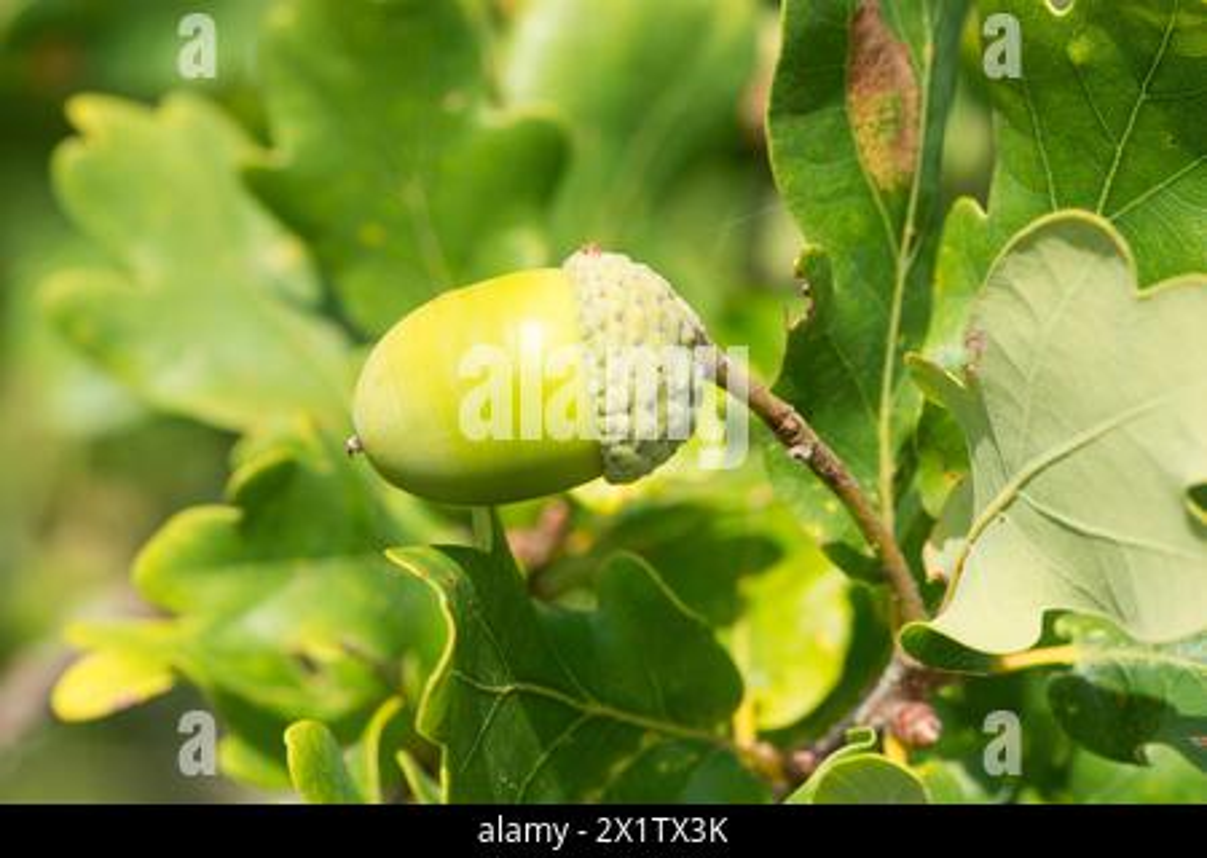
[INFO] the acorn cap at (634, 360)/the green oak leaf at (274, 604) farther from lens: the green oak leaf
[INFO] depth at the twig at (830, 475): 22 cm
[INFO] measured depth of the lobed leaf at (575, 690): 23 cm
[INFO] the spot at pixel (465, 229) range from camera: 28 cm
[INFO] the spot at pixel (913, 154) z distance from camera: 23 cm
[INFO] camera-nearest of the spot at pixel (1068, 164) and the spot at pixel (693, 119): the spot at pixel (1068, 164)
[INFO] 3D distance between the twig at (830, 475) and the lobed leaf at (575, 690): 3 cm
